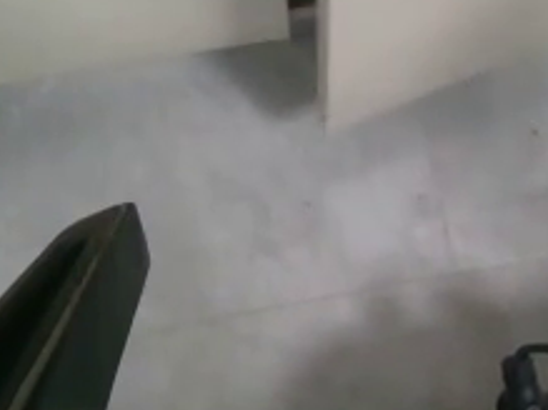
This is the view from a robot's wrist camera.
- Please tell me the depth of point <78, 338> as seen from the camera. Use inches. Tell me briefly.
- Approximately 5 in.
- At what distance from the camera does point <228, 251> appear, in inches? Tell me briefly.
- Maybe 31 in.
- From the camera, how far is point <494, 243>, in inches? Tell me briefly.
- Depth: 31 in.
